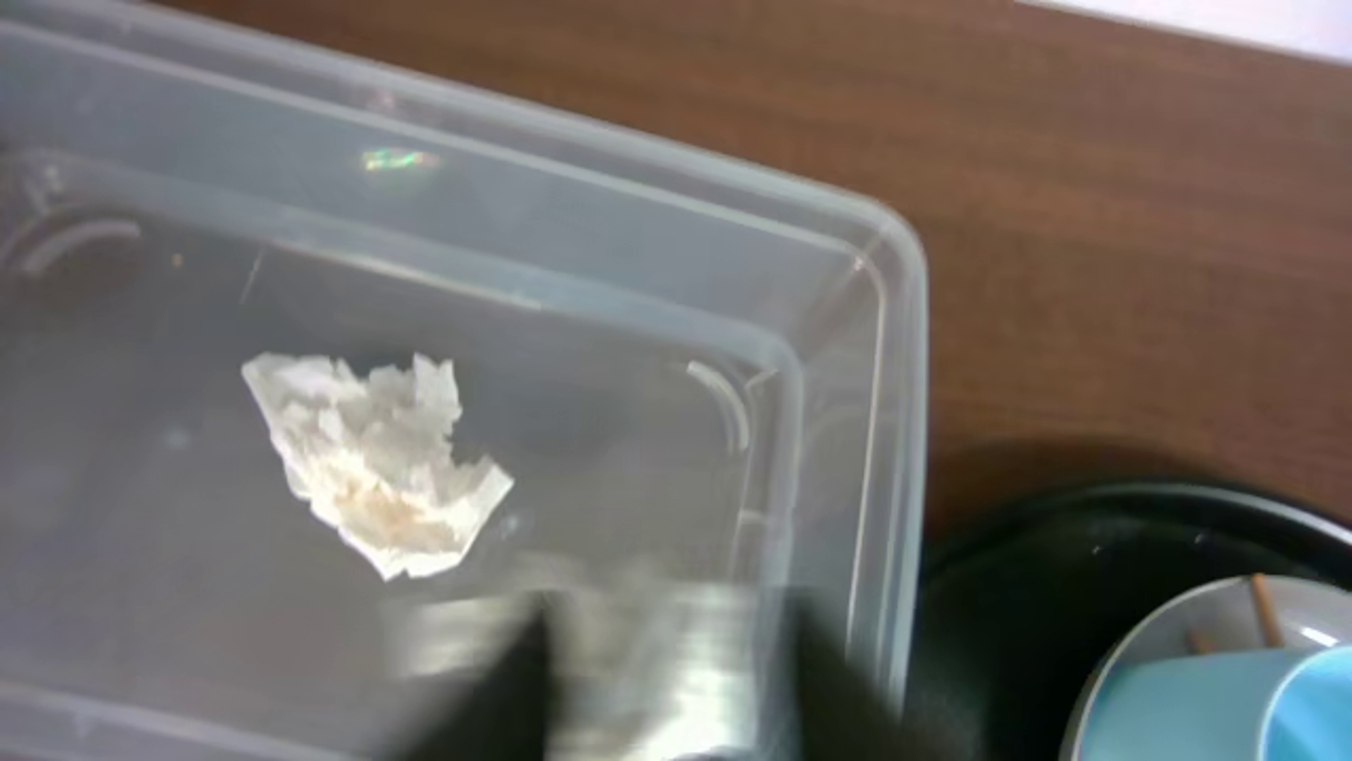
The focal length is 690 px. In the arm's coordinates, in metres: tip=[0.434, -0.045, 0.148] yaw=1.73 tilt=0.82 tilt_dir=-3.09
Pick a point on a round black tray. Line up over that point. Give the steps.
Round black tray: pixel (1040, 588)
Spot straight below the gripper: (624, 633)
Error right in the picture ≈ 0.158 m
Error up in the picture ≈ 0.016 m
Picture right, in the arm's axes = (cos(yaw), sin(yaw)) = (cos(1.73), sin(1.73)) = (-0.159, 0.987)
Picture up, in the arm's axes = (-sin(yaw), cos(yaw)) = (-0.987, -0.159)
Move = error right * picture right + error up * picture up = 0.158 * (-0.159, 0.987) + 0.016 * (-0.987, -0.159) = (-0.041, 0.153) m
Target = tip + move = (0.434, -0.045) + (-0.041, 0.153) = (0.393, 0.108) m
Length of the move = sqrt((-0.041)^2 + 0.153^2) = 0.158 m
Lined up before the move (within 0.02 m)? 0.158 >= 0.02, so no
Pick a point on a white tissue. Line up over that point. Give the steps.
White tissue: pixel (360, 432)
Spot straight below the gripper: (624, 633)
Error right in the picture ≈ -0.086 m
Error up in the picture ≈ 0.057 m
Picture right, in the arm's axes = (cos(yaw), sin(yaw)) = (cos(1.73), sin(1.73)) = (-0.159, 0.987)
Picture up, in the arm's axes = (-sin(yaw), cos(yaw)) = (-0.987, -0.159)
Move = error right * picture right + error up * picture up = -0.086 * (-0.159, 0.987) + 0.057 * (-0.987, -0.159) = (-0.043, -0.094) m
Target = tip + move = (0.434, -0.045) + (-0.043, -0.094) = (0.391, -0.139) m
Length of the move = sqrt((-0.043)^2 + (-0.094)^2) = 0.103 m
Lined up before the move (within 0.02 m)? 0.103 >= 0.02, so no
